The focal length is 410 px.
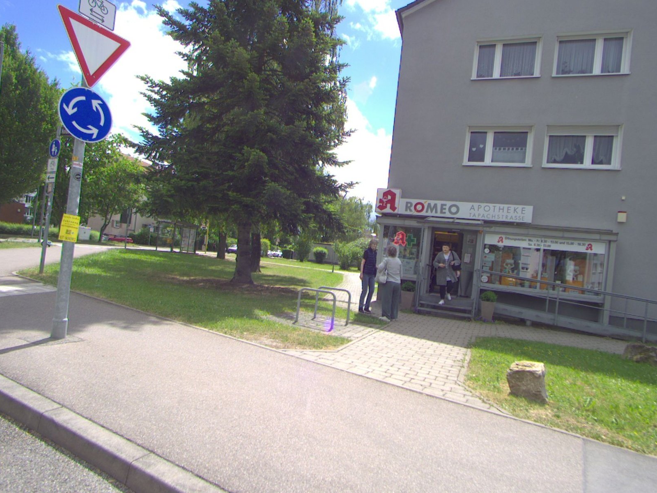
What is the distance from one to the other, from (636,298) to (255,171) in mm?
11285

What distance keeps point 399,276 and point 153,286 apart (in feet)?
19.2

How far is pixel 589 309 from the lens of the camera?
474 inches

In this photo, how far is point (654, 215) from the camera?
11693 millimetres

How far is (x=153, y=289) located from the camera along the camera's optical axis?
30.5 feet

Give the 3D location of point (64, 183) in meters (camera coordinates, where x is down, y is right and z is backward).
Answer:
(-6.26, -27.34, -42.18)

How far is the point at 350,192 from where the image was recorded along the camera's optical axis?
12.1 meters

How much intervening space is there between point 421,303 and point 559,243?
457cm

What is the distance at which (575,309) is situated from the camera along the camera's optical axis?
479 inches

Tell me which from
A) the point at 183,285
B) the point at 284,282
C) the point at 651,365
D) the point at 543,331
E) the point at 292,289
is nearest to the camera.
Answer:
the point at 651,365

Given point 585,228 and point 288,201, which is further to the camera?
point 585,228

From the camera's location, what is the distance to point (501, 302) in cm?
1283

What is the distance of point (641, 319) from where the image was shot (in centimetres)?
1158

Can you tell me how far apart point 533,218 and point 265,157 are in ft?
27.4

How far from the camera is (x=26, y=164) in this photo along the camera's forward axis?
1988cm

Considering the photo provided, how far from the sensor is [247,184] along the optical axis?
12083 millimetres

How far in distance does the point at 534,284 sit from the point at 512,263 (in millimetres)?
876

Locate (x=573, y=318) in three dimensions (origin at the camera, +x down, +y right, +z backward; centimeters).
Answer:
(199, 703, -1158)

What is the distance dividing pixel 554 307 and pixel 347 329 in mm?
8037

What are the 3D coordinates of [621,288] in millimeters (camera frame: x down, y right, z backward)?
(1172, 8561, -11793)

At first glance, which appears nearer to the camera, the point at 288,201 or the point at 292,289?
the point at 288,201

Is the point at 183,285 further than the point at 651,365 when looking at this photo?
Yes

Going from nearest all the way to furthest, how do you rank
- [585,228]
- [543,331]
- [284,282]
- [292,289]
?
[543,331] → [585,228] → [292,289] → [284,282]
